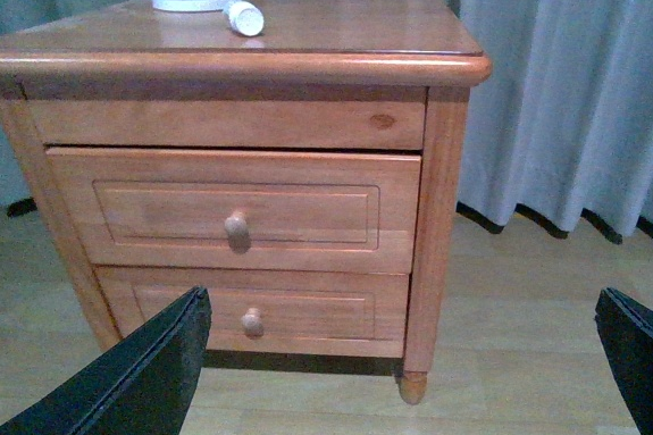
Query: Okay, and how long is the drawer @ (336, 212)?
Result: About 38 centimetres.
